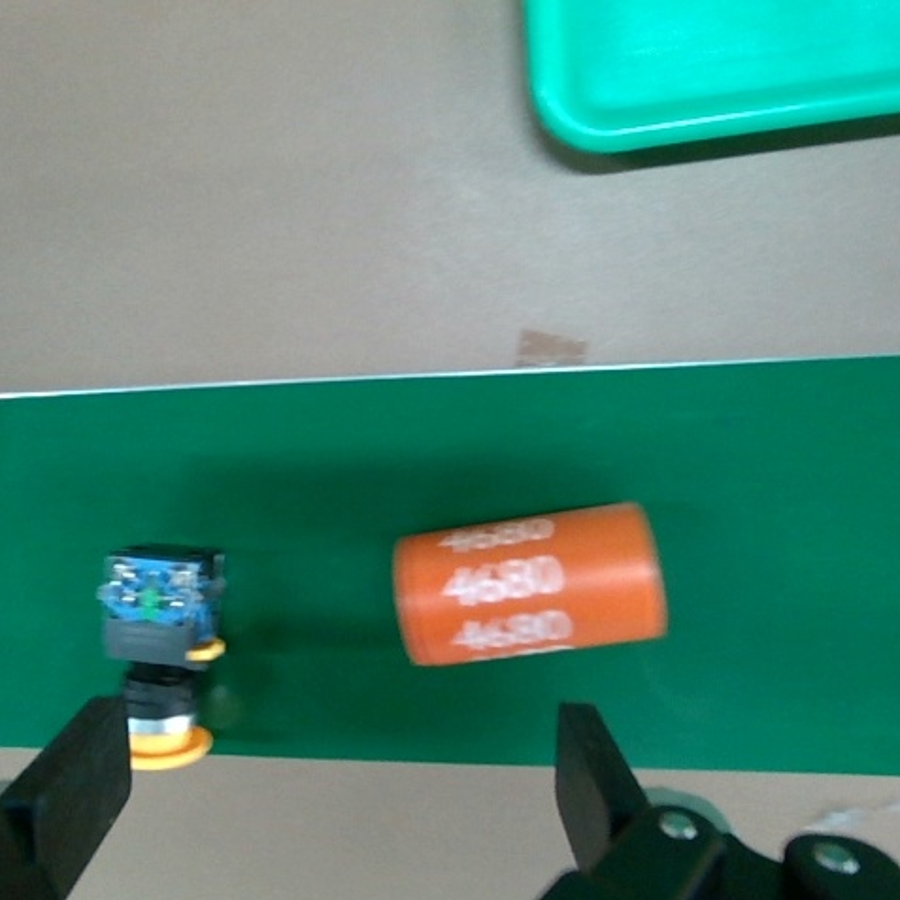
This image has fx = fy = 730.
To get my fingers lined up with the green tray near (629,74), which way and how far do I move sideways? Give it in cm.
right 10.7 centimetres
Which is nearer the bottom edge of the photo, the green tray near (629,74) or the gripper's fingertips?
the gripper's fingertips
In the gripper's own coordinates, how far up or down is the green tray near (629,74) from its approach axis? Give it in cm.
up 19.9 centimetres
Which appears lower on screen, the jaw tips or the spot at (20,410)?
the jaw tips
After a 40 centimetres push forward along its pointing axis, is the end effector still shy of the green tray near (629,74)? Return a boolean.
false
